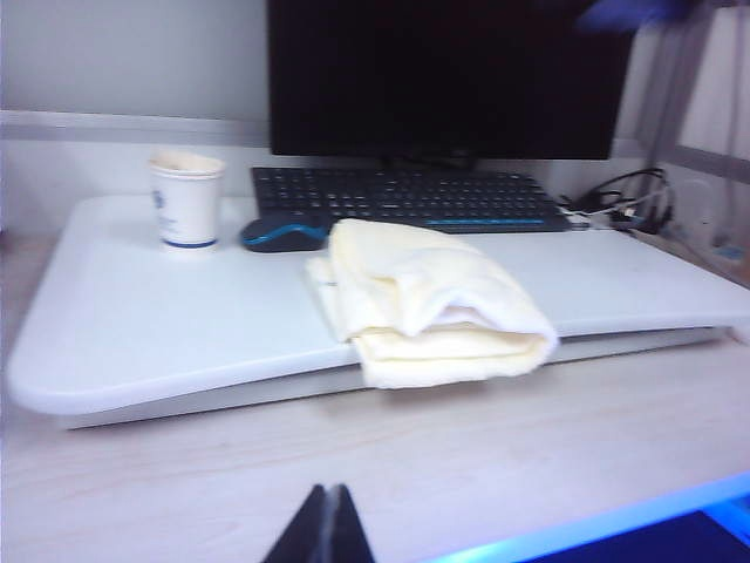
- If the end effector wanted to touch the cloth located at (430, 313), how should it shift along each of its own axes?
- right 4.1cm, down 13.6cm, forward 27.6cm
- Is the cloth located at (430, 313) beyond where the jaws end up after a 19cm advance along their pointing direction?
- yep
